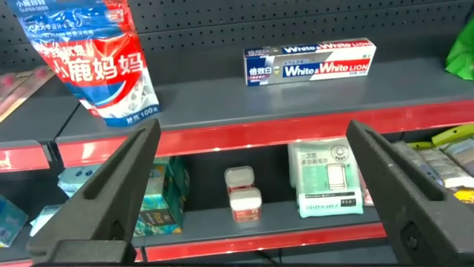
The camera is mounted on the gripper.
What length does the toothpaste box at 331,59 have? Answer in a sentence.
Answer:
Measured end to end, the toothpaste box at 331,59 is approximately 22.2 centimeters.
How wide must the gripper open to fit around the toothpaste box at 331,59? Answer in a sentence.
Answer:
From the image, the width of the toothpaste box at 331,59 is estimated at 6.0 centimeters.
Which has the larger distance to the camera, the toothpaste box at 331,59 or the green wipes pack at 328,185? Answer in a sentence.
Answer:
As for the toothpaste box at 331,59 and the green wipes pack at 328,185, the farther away is the green wipes pack.
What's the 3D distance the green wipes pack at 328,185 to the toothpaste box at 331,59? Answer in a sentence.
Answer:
The distance separating the green wipes pack at 328,185 and the toothpaste box at 331,59 is roughly 38.3 centimeters.
